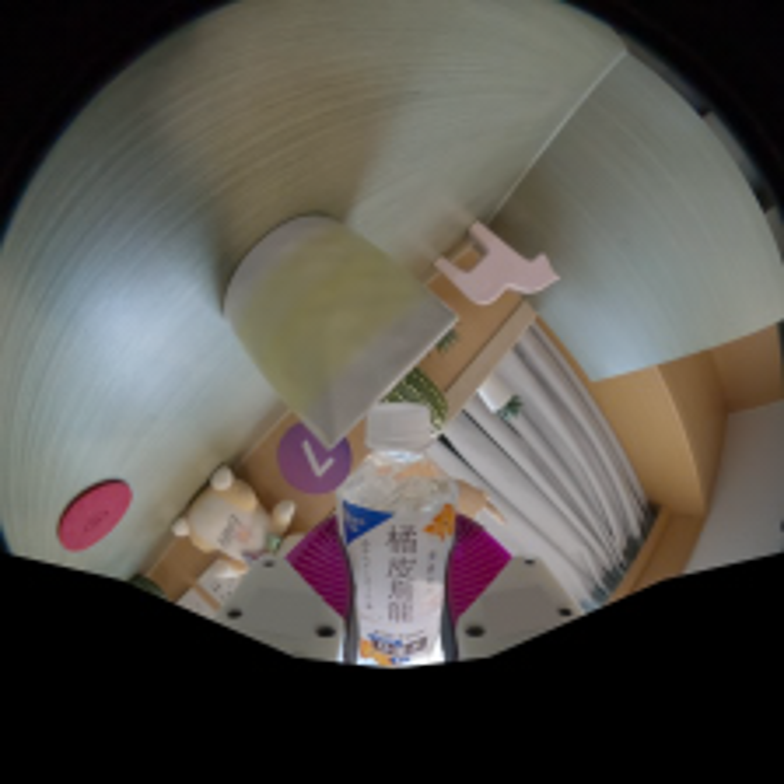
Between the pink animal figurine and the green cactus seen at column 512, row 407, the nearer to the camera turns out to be the pink animal figurine.
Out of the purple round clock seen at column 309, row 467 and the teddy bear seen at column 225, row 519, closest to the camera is the teddy bear.
